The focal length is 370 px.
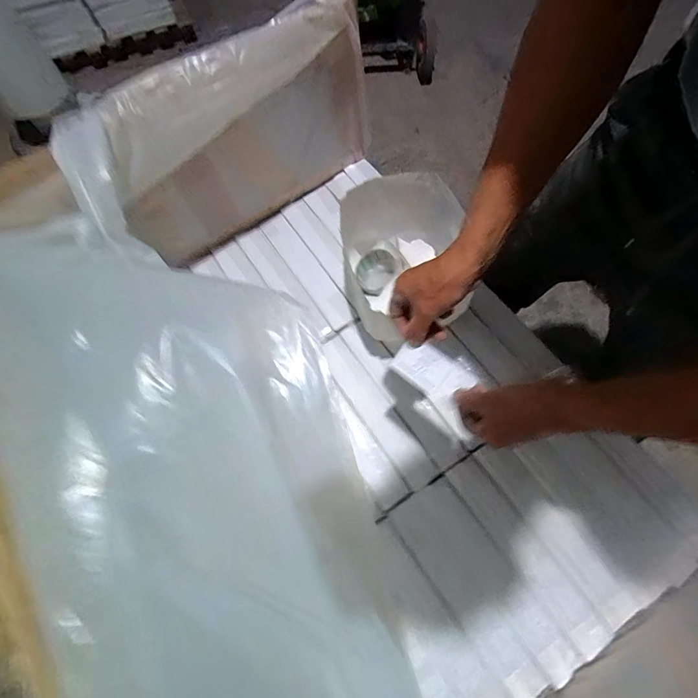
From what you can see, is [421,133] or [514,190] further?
[421,133]

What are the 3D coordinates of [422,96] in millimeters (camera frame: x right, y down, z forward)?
(326, -1123, 1650)

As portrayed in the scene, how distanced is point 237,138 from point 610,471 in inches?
33.05

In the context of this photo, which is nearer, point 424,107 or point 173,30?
point 424,107

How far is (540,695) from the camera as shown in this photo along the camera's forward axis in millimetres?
533

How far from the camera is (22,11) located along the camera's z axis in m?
1.596

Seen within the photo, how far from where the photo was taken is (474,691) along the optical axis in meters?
0.536

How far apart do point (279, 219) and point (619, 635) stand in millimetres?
947

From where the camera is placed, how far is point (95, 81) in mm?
1987

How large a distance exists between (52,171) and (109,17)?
6.396 feet

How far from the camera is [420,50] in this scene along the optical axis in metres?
1.670

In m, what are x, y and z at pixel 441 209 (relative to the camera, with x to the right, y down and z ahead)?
(0.179, -0.269, 0.716)

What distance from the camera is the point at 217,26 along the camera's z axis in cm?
200.8

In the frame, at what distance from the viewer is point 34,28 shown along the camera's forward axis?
1642 mm

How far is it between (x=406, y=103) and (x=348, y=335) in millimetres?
1421

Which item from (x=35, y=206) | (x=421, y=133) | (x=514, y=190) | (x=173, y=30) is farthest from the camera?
(x=173, y=30)

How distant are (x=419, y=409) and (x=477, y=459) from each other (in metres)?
0.128

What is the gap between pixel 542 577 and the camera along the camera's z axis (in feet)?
1.910

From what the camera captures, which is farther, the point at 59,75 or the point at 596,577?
the point at 59,75

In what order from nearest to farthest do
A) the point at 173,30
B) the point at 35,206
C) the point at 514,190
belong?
1. the point at 514,190
2. the point at 35,206
3. the point at 173,30

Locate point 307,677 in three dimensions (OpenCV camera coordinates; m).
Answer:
(-0.044, 0.349, 0.394)

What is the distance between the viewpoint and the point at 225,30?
2.046 m

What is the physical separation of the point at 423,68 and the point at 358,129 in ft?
4.034
